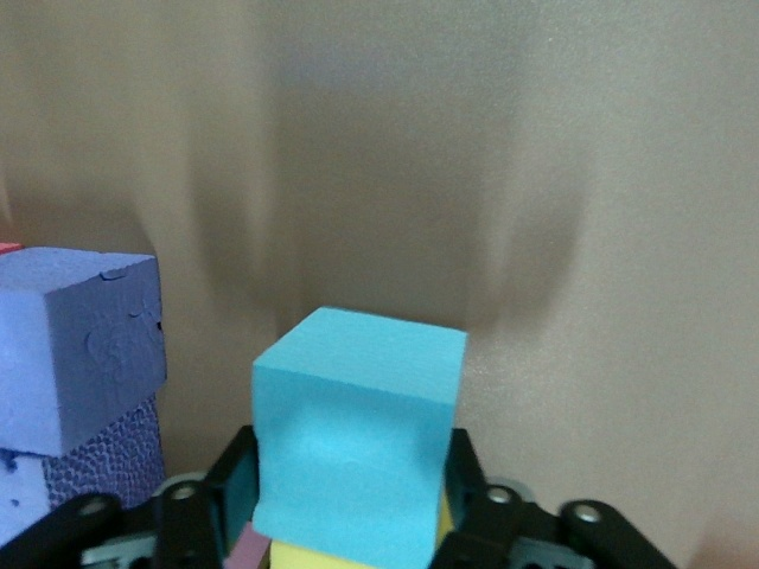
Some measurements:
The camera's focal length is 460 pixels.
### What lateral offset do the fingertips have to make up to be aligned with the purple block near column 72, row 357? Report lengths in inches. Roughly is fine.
Left 4 inches

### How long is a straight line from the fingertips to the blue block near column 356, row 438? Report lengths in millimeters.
40 millimeters

